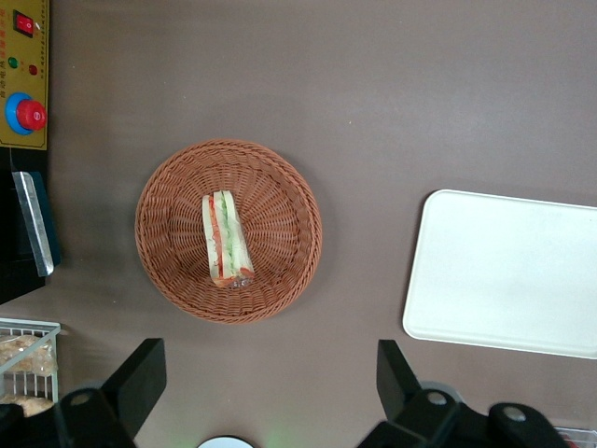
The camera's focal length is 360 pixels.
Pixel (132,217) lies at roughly 0.614 metres from the camera.
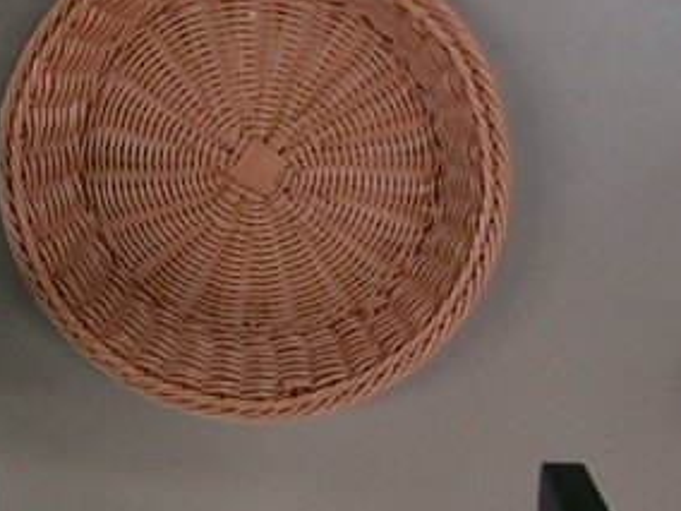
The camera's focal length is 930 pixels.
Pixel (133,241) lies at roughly 0.584 metres from the camera.
